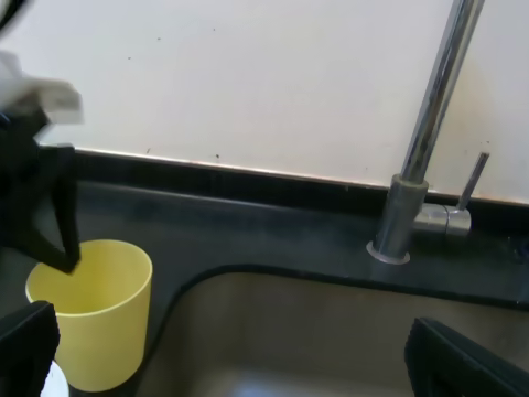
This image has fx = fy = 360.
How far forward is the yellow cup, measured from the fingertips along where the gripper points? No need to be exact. In the gripper's forward direction, the gap from the tips to the yellow cup measures 14 cm.
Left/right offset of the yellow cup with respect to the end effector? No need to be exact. The arm's lateral step to align the jaws with the yellow cup is 11 cm to the left.
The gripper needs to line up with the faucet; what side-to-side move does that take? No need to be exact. With respect to the gripper tips, the lateral displacement of the faucet is 19 cm to the right.
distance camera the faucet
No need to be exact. From the lens, the faucet is about 38 cm away.
